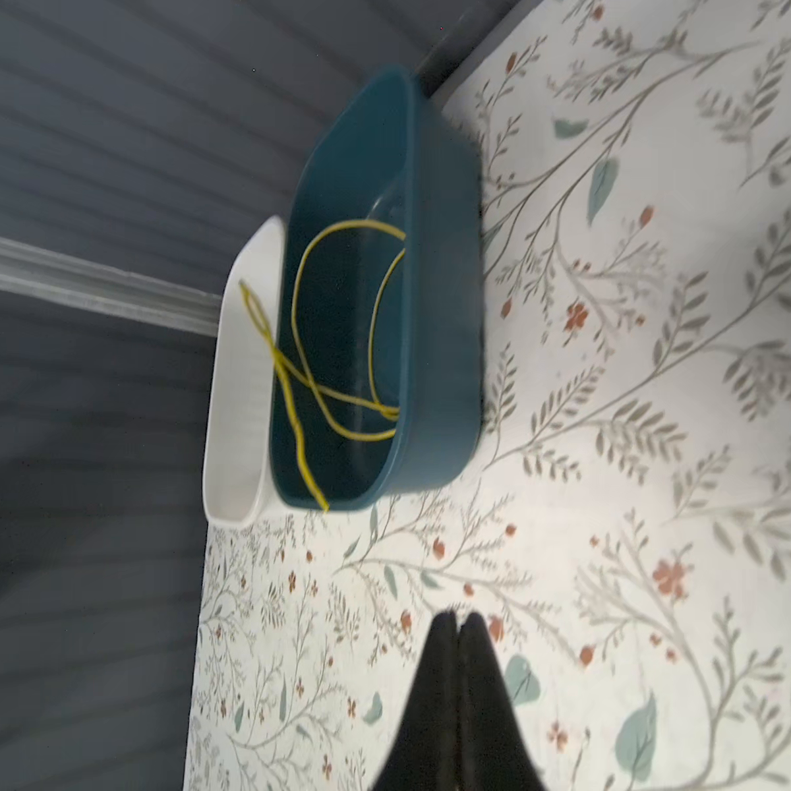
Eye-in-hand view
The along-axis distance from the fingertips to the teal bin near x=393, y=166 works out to 30.4 centimetres.
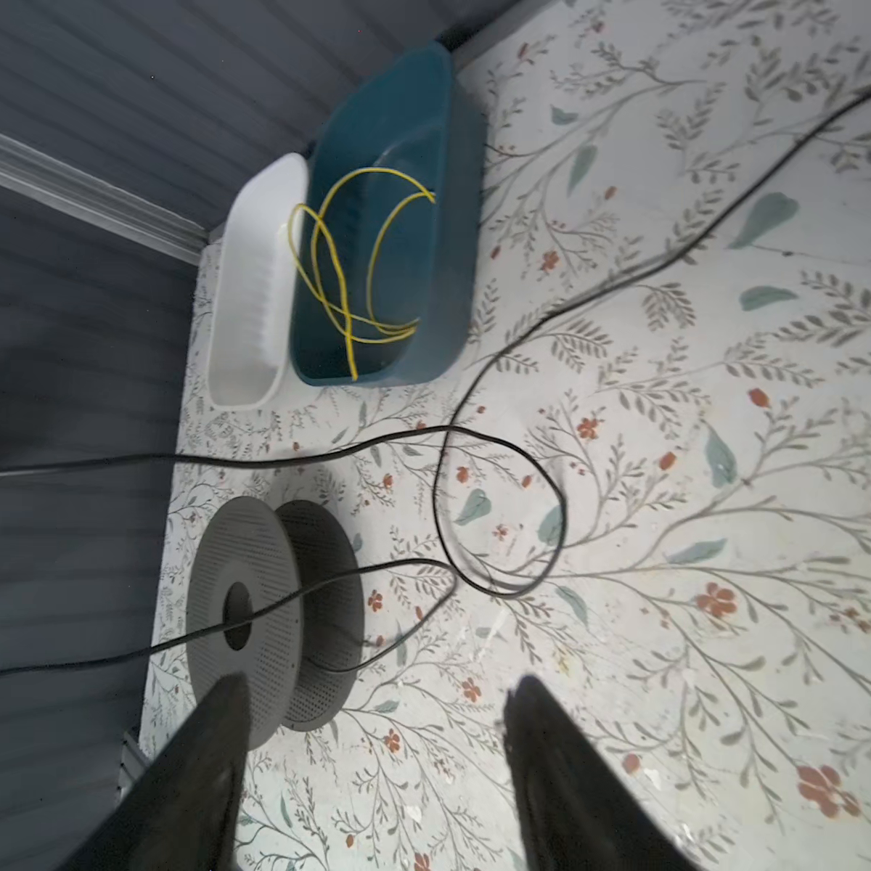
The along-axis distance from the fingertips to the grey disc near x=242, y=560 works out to 28.0 centimetres.
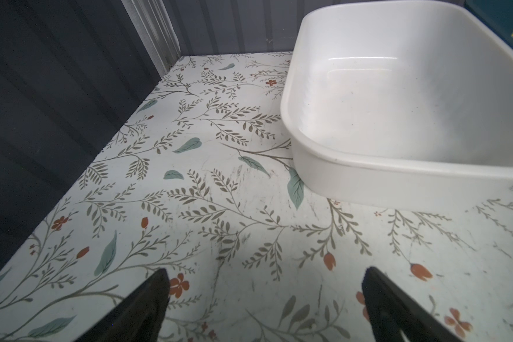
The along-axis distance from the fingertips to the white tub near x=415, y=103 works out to 16.2 centimetres.
